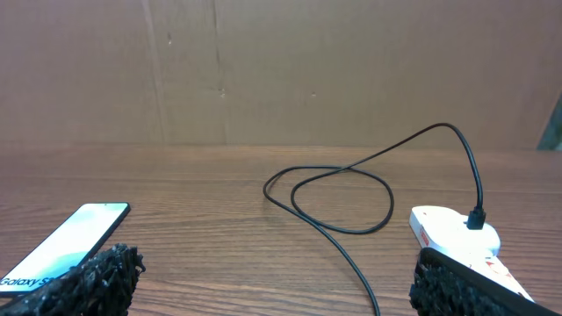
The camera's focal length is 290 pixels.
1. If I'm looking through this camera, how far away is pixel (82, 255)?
Estimated at 33.5 cm.
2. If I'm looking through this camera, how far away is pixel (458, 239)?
Estimated at 28.8 cm.
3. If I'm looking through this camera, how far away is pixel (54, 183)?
Estimated at 50.6 cm.
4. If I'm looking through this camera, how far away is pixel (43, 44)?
Estimated at 59.5 cm.
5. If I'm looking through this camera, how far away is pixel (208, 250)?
Estimated at 35.2 cm.
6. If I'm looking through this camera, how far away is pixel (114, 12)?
Estimated at 55.6 cm.
